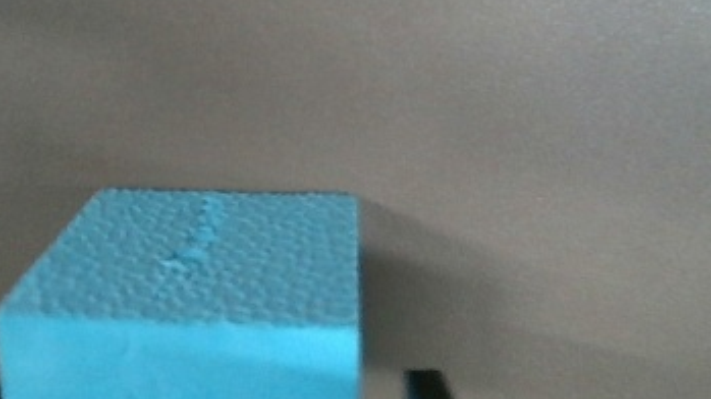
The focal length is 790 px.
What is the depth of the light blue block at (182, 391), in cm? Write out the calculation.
True size: about 5.8 cm
Edges: (3, 391), (357, 391)
Size in pixels = 357 - 3 = 354 px
Depth = focal length * true size / size in pixels = 790 * 5.8 / 354 = 12.9 cm
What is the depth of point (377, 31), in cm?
16.6
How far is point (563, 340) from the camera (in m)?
0.180
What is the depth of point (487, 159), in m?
0.170
